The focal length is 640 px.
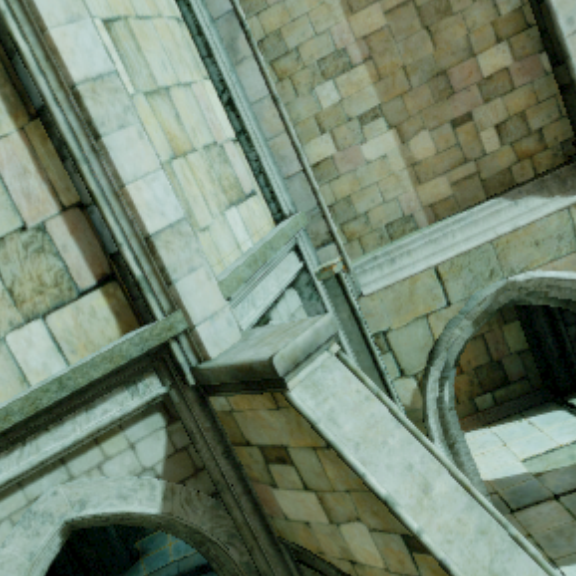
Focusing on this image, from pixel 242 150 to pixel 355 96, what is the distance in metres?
1.88

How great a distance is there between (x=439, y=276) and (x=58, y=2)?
248 inches

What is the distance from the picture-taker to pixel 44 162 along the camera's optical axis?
5664 mm

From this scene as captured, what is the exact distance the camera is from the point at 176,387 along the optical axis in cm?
605

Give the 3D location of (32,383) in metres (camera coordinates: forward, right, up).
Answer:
(5.57, -2.38, -0.89)

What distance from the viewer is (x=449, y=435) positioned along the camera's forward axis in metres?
10.1

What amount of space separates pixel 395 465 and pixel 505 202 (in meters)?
5.57

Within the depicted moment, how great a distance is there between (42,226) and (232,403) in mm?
2416

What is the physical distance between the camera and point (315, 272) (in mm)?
9353

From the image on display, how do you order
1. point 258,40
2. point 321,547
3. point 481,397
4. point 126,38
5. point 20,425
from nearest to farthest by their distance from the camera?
point 20,425
point 321,547
point 126,38
point 258,40
point 481,397

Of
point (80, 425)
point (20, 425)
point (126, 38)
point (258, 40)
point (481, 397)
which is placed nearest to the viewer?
point (20, 425)

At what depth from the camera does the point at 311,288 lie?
30.8 feet

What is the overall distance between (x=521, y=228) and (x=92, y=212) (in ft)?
20.4

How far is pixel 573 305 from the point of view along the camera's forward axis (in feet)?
33.5

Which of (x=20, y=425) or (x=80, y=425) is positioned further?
(x=80, y=425)

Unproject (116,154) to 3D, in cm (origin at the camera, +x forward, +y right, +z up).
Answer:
(563, -154, 117)

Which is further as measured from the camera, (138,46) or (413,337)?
(413,337)

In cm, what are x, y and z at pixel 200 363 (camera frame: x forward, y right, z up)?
(602, -86, -74)

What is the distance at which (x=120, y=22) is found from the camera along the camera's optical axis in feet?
23.2

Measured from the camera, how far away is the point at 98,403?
5748mm

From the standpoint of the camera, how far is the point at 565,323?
15.9 metres

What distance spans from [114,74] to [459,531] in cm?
486
